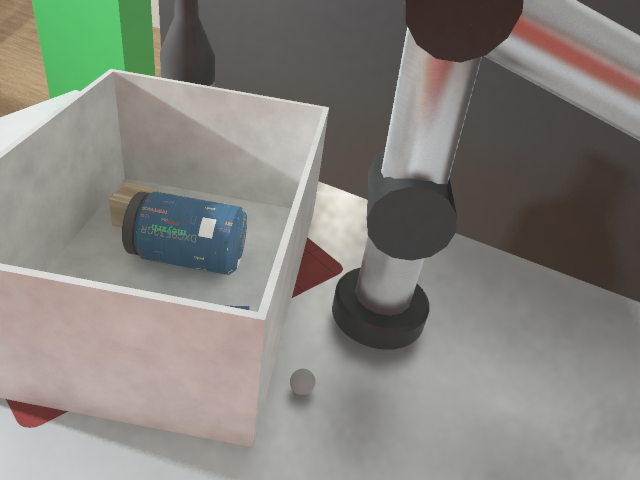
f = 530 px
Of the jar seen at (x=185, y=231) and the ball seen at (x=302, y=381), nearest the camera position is the ball.
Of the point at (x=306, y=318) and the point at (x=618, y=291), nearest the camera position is the point at (x=306, y=318).
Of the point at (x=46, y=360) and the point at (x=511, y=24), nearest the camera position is the point at (x=511, y=24).
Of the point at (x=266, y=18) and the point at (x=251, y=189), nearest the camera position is the point at (x=251, y=189).
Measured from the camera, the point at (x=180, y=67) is 73.2 centimeters away.
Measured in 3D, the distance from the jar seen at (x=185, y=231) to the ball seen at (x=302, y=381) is 22.2 centimeters.
